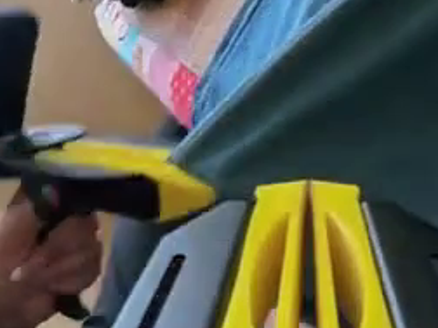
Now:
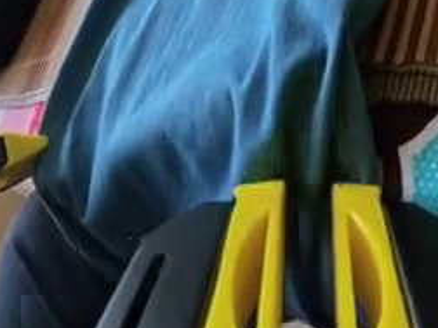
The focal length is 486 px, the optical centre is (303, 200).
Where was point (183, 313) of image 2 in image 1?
moved
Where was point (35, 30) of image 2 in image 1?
out of view
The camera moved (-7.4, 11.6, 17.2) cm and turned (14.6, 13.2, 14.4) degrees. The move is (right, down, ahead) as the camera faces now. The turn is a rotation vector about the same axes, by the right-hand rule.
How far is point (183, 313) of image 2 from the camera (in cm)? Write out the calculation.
Same point in image 1: it moved, so can't triangulate
Depth ≈ 8.2 cm
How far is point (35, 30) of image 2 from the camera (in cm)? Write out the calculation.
Same point in image 1: out of view, so can't triangulate
Depth ≈ 48.7 cm
